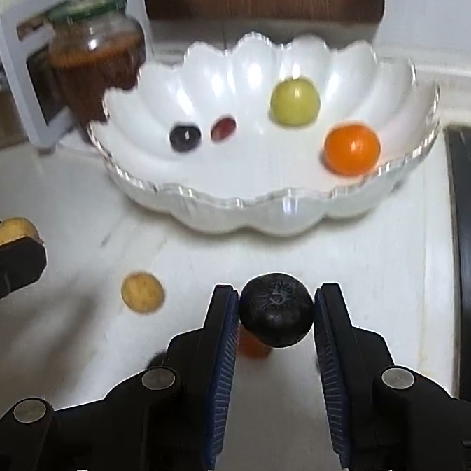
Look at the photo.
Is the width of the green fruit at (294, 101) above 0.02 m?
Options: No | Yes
Yes
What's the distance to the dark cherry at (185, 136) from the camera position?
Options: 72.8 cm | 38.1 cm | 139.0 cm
38.1 cm
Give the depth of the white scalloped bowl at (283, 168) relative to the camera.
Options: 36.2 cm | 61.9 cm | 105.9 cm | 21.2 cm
36.2 cm
